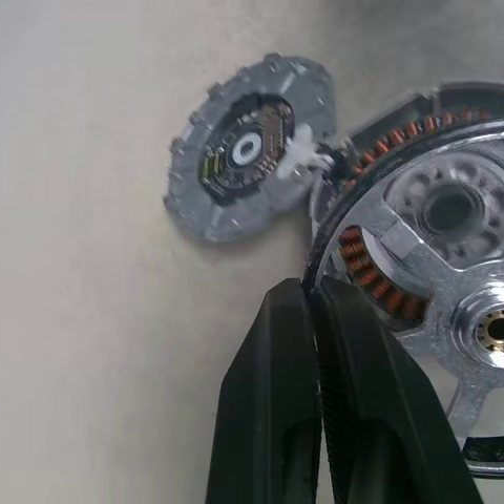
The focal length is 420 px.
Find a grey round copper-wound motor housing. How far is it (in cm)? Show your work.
Pixel: (227, 191)
Endpoints: (193, 234), (312, 62)
Size in the image = √((312 − 193)² + (234 − 62)²) = 209 px
True size ≈ 8.6 cm
Distance from the camera = focal length × true size / size in the image = 420 × 8.6 / 209 = 17.3 cm
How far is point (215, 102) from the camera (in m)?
0.198
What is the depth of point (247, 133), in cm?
18.4
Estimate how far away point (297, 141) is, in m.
0.158
